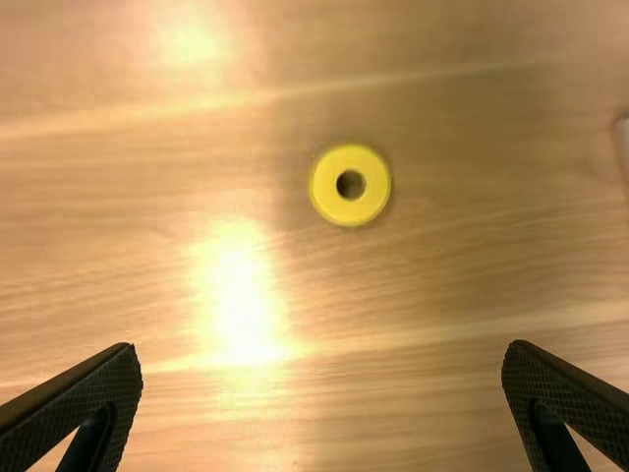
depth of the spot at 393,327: 9.9 inches.
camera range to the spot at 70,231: 9.4 inches.
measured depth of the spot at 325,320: 9.8 inches.
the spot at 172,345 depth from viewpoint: 9.9 inches.
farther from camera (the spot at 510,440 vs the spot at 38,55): The spot at 510,440.
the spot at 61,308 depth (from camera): 9.7 inches.
